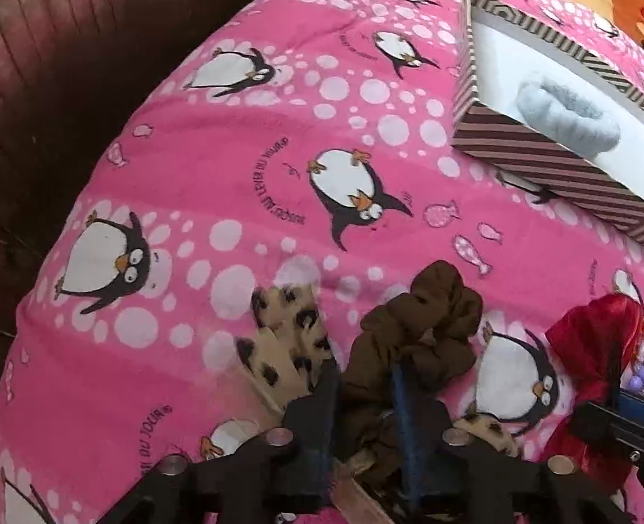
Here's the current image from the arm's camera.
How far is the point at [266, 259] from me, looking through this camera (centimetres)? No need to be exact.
14 centimetres
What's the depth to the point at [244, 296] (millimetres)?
134 millimetres
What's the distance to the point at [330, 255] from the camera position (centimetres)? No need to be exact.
15 centimetres
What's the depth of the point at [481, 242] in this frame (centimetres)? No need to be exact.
16 centimetres
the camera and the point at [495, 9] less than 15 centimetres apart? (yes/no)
no
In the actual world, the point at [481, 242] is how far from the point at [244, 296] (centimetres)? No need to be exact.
11 centimetres
